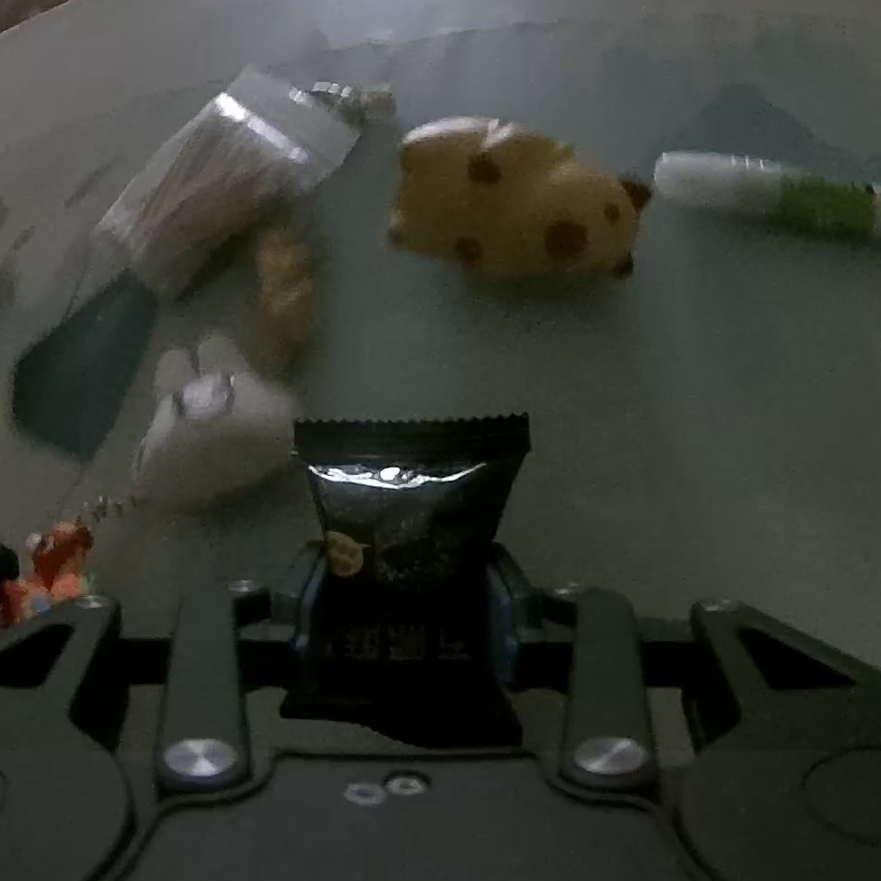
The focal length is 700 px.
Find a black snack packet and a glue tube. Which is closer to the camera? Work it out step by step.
Black snack packet: pixel (410, 501), depth ≈ 12.4 cm
Glue tube: pixel (777, 195), depth ≈ 20.0 cm
Comparison: 12.4 < 20.0
Closer: black snack packet
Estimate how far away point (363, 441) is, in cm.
12.8
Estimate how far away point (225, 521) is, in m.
0.210
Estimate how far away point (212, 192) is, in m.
0.237
